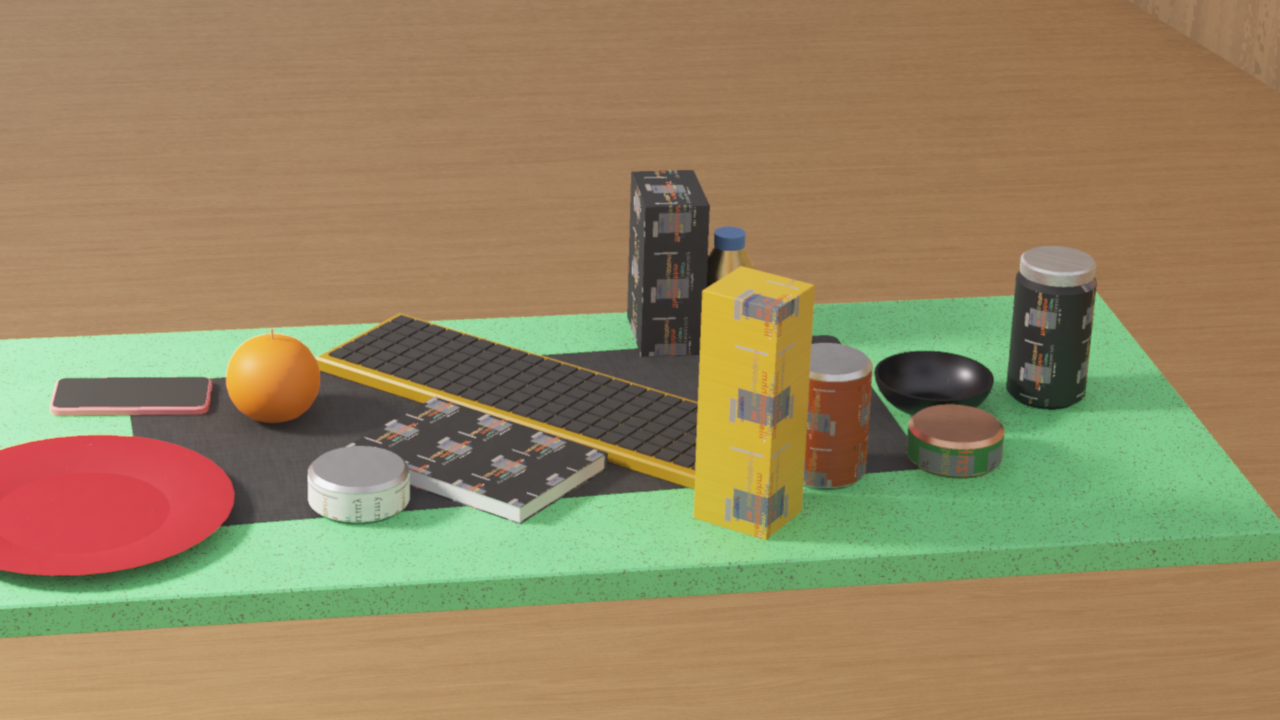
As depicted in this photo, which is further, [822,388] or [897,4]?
[897,4]

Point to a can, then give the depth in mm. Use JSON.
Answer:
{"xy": [358, 485], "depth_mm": 2342}

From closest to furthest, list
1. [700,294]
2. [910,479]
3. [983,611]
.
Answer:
[910,479] → [700,294] → [983,611]

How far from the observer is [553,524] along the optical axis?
2.36m

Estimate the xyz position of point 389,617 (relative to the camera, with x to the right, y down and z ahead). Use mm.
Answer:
(-329, 339, 3703)

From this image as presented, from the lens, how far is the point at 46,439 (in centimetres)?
245.1

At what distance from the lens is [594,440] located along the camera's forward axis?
8.133 feet

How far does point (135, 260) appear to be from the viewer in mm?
4778

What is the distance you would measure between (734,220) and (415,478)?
2.65 m

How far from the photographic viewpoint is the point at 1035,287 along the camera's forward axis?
2550 mm

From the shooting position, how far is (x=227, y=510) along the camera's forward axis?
2.34m

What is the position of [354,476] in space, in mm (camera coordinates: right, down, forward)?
(-239, 98, 2357)

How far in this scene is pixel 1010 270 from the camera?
190.76 inches

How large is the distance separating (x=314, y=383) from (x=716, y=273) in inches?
16.12

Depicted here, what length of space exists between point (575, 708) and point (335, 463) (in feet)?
3.93

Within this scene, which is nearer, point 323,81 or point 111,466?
point 111,466

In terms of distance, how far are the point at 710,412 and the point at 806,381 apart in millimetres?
85

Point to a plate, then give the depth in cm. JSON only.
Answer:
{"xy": [104, 503], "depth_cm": 236.7}

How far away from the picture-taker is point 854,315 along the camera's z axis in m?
2.78
